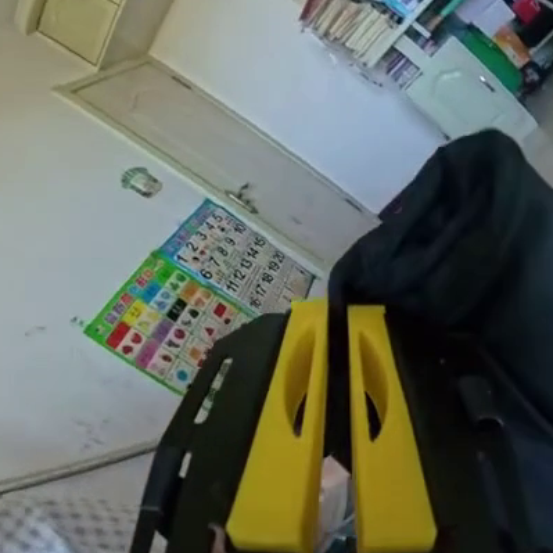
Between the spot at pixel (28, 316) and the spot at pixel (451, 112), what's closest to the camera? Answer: spot at pixel (28, 316)
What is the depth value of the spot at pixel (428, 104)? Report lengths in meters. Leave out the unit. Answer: 1.73
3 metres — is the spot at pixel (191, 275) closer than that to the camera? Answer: Yes.
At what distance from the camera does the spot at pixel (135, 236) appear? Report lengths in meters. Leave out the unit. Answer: 1.58
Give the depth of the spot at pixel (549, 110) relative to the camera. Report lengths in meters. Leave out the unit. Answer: 1.58
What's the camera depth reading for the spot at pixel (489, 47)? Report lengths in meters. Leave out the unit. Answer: 1.56
